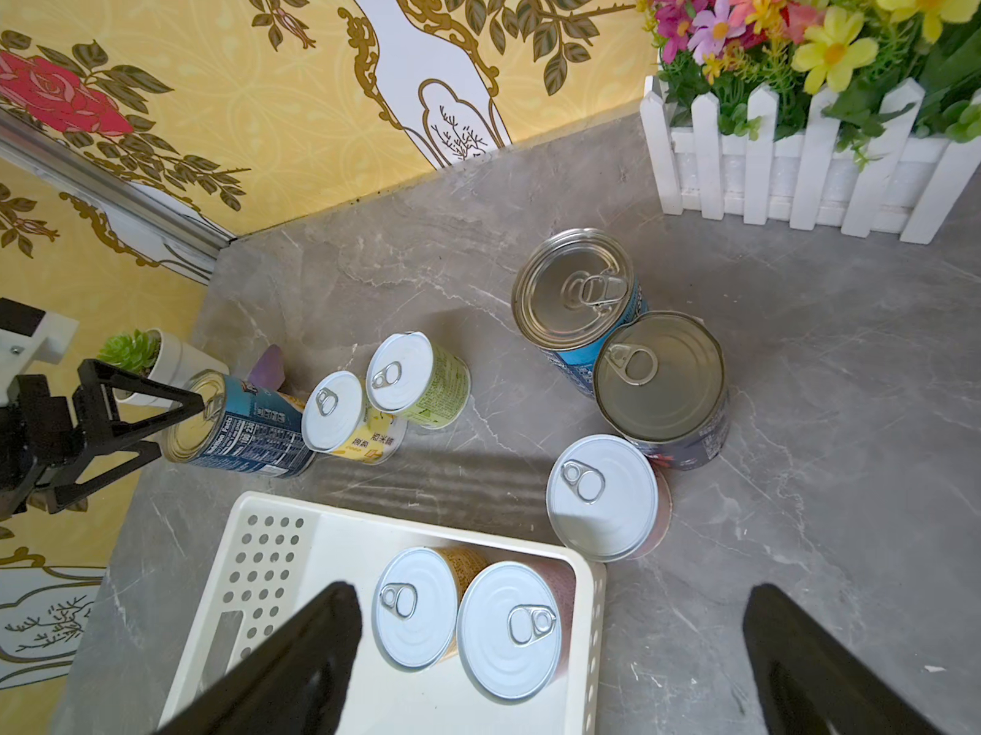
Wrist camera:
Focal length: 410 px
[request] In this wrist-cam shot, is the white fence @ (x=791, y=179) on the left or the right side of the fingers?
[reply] Right, no doubt.
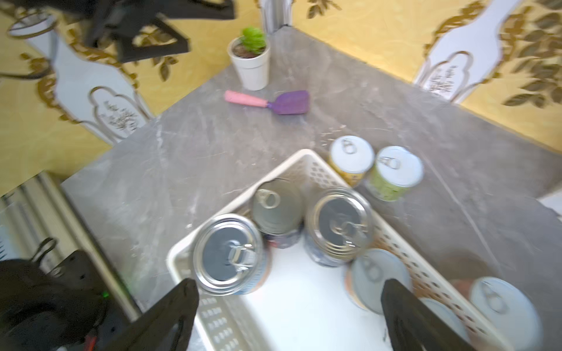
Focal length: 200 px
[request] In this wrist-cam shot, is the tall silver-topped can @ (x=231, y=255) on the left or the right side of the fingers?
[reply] Left, no doubt.
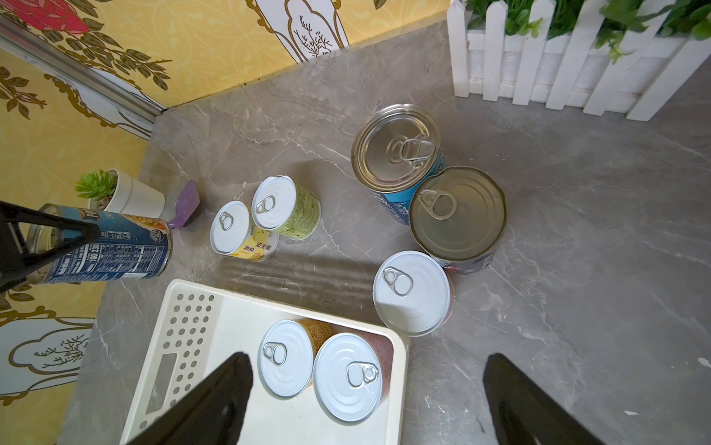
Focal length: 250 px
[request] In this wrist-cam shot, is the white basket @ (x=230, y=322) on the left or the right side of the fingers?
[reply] Left, no doubt.
